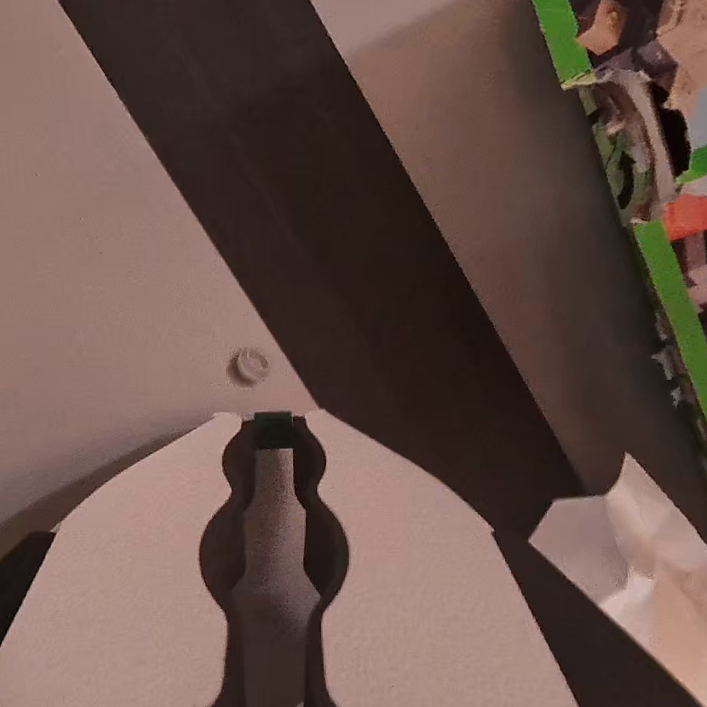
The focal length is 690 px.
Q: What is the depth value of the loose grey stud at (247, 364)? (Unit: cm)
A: 15 centimetres
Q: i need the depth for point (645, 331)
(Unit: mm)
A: 192 millimetres
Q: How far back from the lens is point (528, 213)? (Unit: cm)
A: 18 centimetres
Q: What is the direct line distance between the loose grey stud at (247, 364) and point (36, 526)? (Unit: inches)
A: 2 inches
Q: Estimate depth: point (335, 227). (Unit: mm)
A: 165 millimetres
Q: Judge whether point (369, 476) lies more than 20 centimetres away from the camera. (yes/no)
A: No
